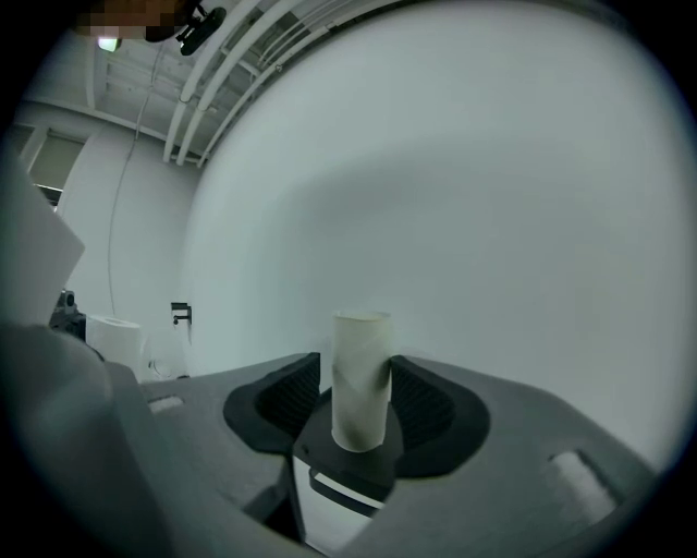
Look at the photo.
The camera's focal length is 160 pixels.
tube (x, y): (361, 375)
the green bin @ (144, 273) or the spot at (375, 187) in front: green bin not visible
